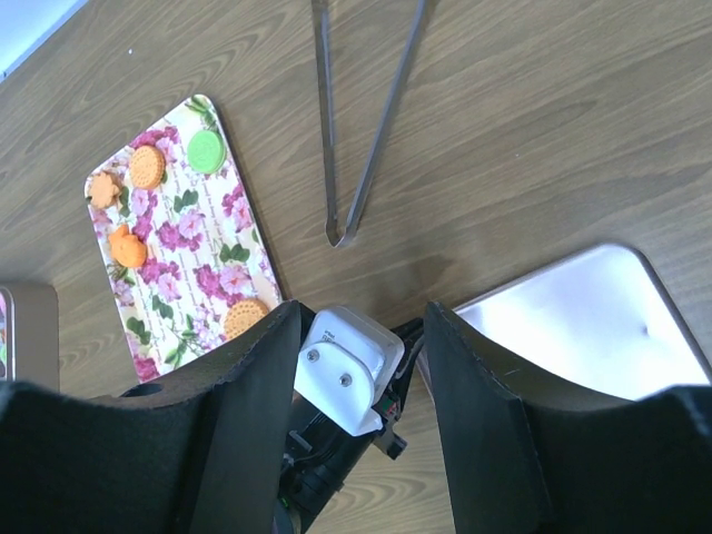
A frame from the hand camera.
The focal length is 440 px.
Question: Roughly how far is pixel (660, 274) from pixel (574, 343) in the actual scene?
[1] 3.8 centimetres [2] 2.0 centimetres [3] 7.5 centimetres [4] 1.0 centimetres
Answer: 3

Question: Between pixel (117, 18) and pixel (239, 233), what's the distance?
[1] 17.7 centimetres [2] 31.5 centimetres [3] 100.2 centimetres [4] 56.2 centimetres
Answer: 2

Question: I'd like to know which is nearer the camera: pixel (240, 101) or pixel (117, 18).
[1] pixel (117, 18) [2] pixel (240, 101)
Answer: 2

Question: Could you figure out which of pixel (574, 343) and pixel (239, 233) is farther away?
[1] pixel (239, 233) [2] pixel (574, 343)
Answer: 1

Question: Pixel (231, 310) vs pixel (660, 274): is the first one nearer the camera?
[1] No [2] Yes
Answer: 1

Question: Tell me the distance between pixel (240, 101) and pixel (231, 310).
[1] 21.0 centimetres [2] 40.8 centimetres
Answer: 1

